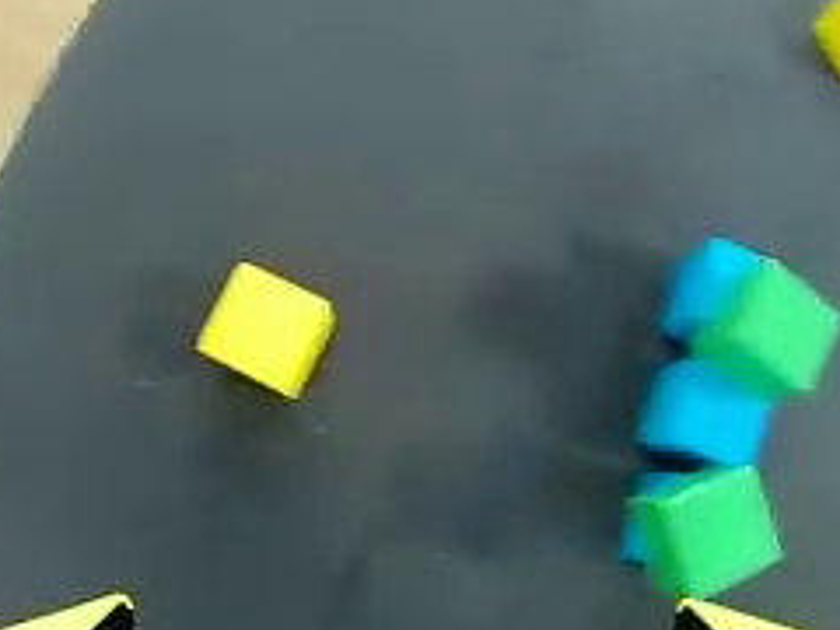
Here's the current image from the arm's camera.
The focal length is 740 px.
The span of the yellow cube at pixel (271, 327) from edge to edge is 4 cm.
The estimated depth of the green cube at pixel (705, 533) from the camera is 18 cm.
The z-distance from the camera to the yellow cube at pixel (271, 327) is 22 cm.
